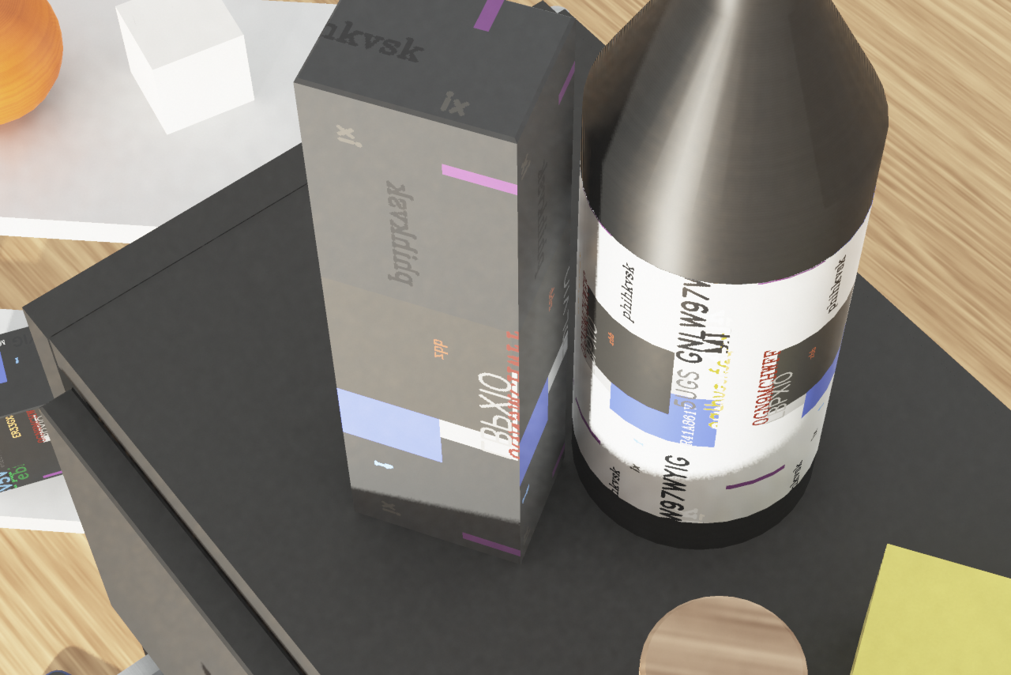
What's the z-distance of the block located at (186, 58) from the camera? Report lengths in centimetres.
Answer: About 99.3 centimetres from the camera.
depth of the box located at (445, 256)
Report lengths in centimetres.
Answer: Depth: 45.3 centimetres.
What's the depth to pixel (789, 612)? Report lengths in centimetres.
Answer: Close to 55.1 centimetres.
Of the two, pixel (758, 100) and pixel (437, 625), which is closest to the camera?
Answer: Closer: pixel (758, 100)
